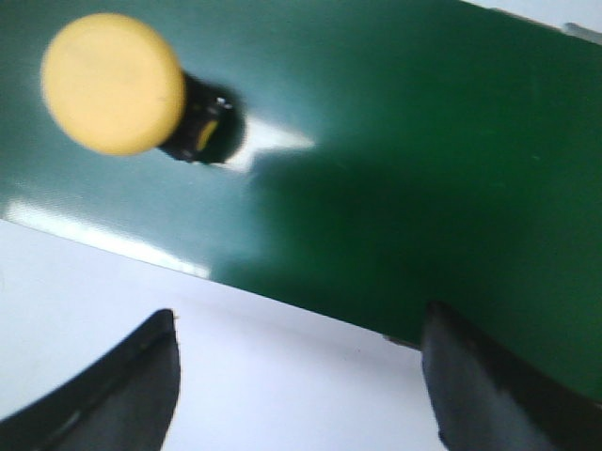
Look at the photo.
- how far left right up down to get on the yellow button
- 5.9 cm to the left and 6.1 cm up
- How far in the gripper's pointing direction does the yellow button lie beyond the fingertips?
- 4.8 cm
